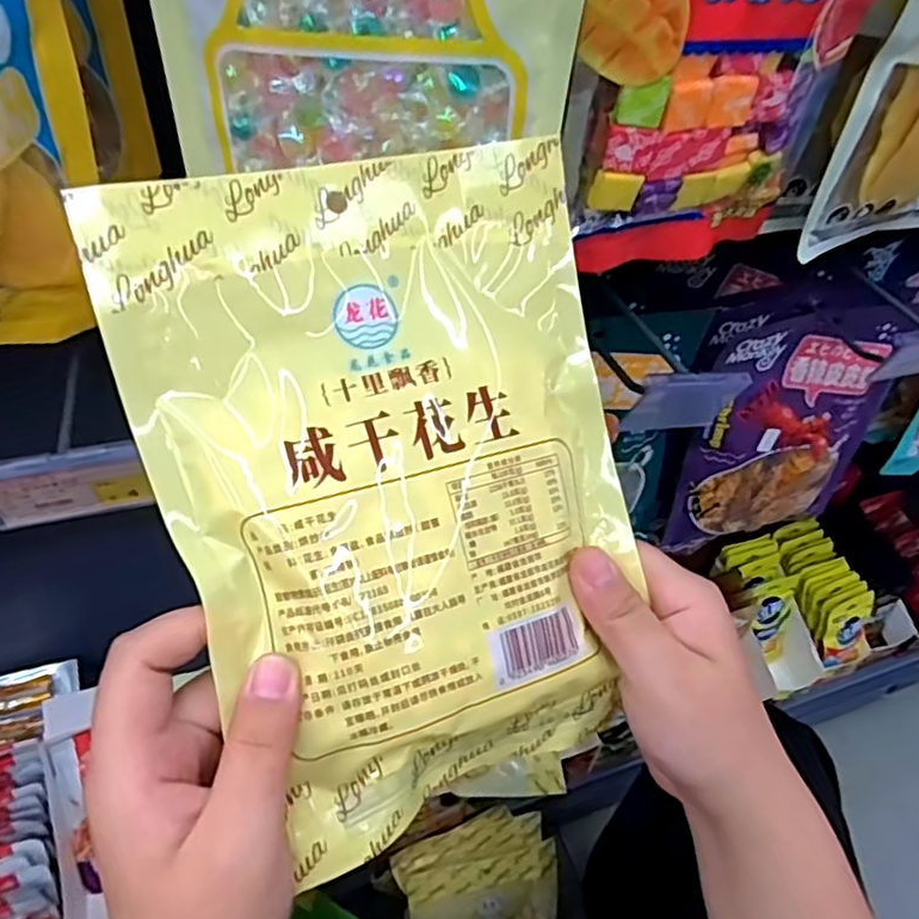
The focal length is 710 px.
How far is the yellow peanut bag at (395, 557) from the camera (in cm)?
26.2
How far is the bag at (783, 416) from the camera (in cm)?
65.3
